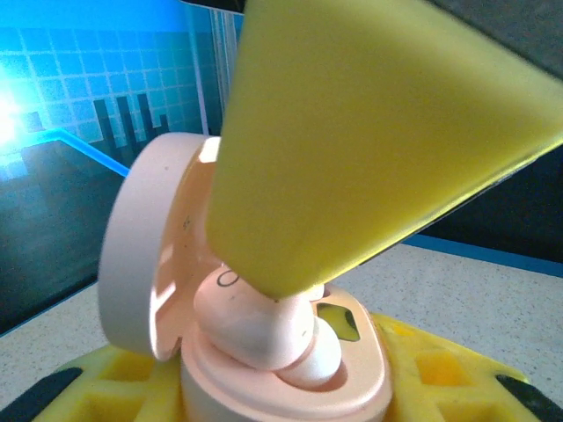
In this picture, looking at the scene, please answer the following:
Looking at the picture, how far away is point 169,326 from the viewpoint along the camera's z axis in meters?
0.057

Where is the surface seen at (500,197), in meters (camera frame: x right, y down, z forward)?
(0.385, -0.023, 0.597)

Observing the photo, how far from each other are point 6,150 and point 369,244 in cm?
60.3

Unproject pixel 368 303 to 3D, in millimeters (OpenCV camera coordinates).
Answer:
(128, 138, 505)

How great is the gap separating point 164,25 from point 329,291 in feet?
2.369

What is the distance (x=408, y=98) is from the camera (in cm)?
3.0

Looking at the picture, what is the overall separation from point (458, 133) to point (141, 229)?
37 mm

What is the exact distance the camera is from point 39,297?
549 millimetres

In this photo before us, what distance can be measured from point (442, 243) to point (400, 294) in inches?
8.23

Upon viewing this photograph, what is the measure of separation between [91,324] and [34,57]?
39.7 centimetres

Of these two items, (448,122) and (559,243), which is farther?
(559,243)

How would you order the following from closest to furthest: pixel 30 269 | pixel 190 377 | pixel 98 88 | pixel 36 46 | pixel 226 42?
pixel 190 377 < pixel 36 46 < pixel 30 269 < pixel 98 88 < pixel 226 42

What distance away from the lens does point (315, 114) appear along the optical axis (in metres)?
0.033

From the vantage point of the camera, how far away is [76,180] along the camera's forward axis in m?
0.568

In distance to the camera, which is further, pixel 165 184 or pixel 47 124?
pixel 47 124

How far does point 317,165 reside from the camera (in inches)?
1.38

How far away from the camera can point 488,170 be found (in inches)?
1.18

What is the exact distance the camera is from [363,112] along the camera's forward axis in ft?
0.104

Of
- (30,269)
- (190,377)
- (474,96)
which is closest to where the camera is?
(474,96)

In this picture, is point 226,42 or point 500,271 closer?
point 500,271

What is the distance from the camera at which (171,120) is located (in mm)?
707

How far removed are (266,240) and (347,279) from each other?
0.547m

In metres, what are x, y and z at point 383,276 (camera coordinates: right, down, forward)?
(0.168, 0.109, 0.565)
